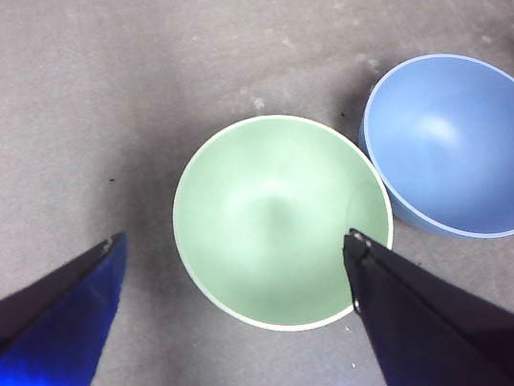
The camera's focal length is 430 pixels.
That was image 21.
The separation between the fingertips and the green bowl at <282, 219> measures 9.3 inches.
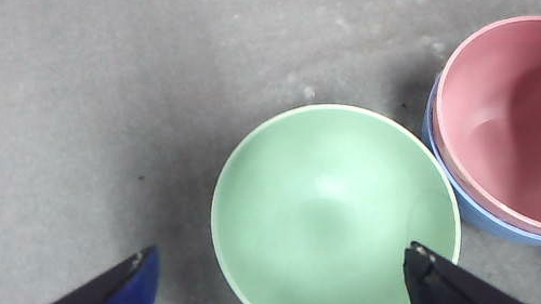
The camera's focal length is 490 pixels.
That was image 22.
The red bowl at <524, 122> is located 12.9 inches from the end effector's fingertips.
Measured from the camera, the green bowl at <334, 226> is 14.3 inches away.
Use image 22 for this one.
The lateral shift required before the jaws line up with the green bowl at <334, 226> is 1.5 inches to the right.
